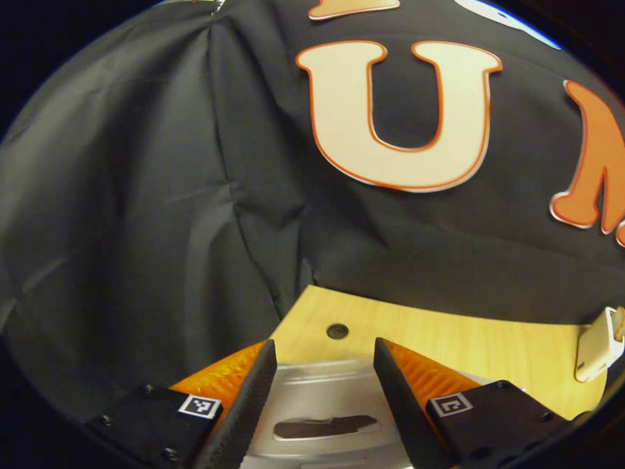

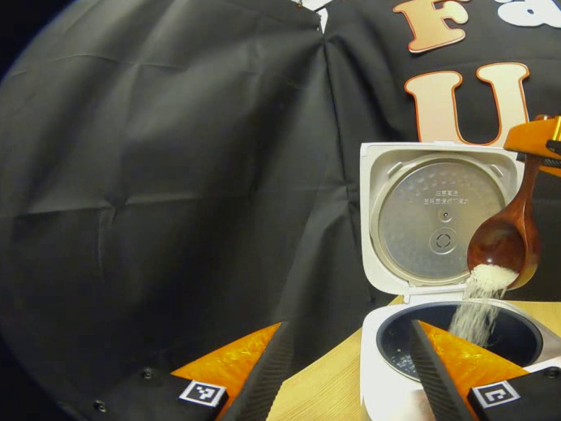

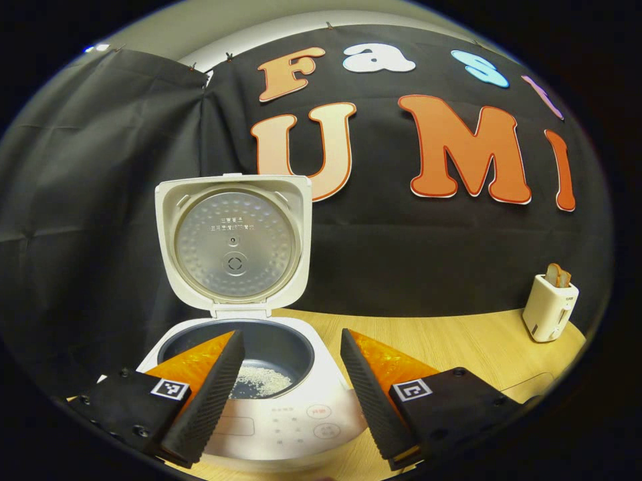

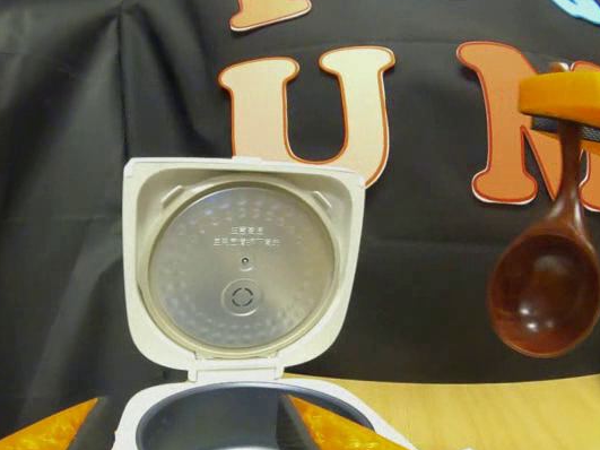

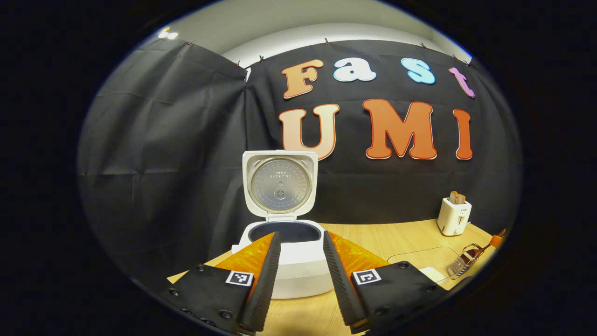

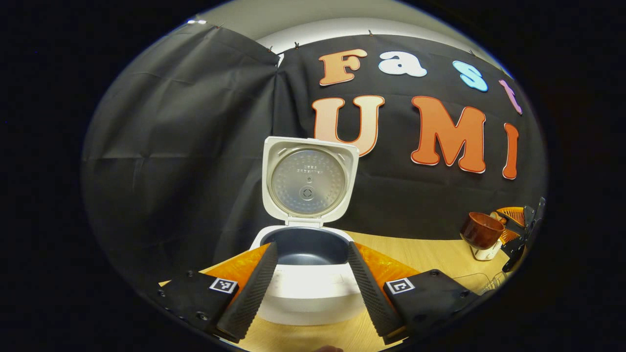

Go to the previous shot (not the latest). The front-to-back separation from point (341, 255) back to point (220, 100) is 66.9cm.
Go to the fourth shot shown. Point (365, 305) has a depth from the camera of 61.7cm.
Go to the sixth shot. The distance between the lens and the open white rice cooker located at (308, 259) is 38.1cm.
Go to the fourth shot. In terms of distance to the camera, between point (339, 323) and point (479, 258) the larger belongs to point (479, 258).
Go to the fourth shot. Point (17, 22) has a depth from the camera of 48.6cm.
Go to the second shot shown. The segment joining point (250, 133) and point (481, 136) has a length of 57.4cm.
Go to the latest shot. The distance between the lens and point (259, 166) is 76.3cm.
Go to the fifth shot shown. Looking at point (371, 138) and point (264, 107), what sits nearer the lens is point (371, 138).
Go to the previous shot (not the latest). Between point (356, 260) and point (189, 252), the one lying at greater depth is point (189, 252).
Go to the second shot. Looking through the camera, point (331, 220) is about 72.4cm away.
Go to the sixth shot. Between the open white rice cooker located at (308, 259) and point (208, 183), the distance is 52.4cm.
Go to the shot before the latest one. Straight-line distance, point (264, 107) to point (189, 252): 107.2cm.
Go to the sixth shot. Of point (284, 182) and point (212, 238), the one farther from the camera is point (212, 238).
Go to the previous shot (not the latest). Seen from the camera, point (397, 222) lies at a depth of 61.8cm.
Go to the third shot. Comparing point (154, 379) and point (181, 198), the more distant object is point (181, 198).
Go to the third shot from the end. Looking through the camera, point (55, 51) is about 58.6cm away.
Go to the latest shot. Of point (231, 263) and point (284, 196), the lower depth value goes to point (231, 263).
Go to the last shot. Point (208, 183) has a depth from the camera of 56.0cm.
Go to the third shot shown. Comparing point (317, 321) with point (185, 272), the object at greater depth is point (317, 321).
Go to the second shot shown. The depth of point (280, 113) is 71.3cm.
